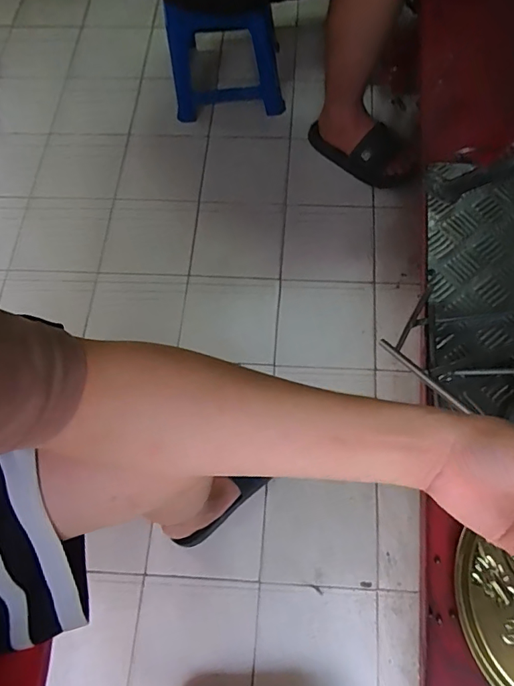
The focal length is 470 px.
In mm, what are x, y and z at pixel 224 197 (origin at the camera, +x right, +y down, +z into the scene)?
(-71, -331, 1137)

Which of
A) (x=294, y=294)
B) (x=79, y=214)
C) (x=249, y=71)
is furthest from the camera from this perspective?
(x=249, y=71)

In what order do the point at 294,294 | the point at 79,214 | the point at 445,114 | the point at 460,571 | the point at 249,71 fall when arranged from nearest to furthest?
the point at 460,571 < the point at 445,114 < the point at 294,294 < the point at 79,214 < the point at 249,71

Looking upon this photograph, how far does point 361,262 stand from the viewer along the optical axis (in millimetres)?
1055

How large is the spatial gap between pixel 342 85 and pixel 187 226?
1.469 feet

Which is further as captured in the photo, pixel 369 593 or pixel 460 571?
pixel 369 593

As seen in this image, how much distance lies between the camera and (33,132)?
4.172ft

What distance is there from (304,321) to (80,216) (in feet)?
1.94

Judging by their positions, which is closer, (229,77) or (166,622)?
(166,622)

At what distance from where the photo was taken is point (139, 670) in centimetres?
73.2

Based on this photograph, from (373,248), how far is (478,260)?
44.2 cm

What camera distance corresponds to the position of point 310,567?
773 millimetres

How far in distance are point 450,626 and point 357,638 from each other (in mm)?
335

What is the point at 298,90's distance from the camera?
130.5 centimetres

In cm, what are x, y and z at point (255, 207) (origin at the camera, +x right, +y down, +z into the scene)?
(0.0, -30.4, 110.9)

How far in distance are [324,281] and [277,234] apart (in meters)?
0.15

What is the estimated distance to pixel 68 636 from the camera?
29.38 inches

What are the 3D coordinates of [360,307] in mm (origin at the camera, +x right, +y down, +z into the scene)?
(217, -71, 977)

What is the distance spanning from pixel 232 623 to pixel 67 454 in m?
0.59

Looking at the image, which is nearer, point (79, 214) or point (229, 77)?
point (79, 214)

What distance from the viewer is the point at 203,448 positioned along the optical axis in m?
0.30

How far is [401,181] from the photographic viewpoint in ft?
3.55

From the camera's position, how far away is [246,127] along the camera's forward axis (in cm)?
122.6
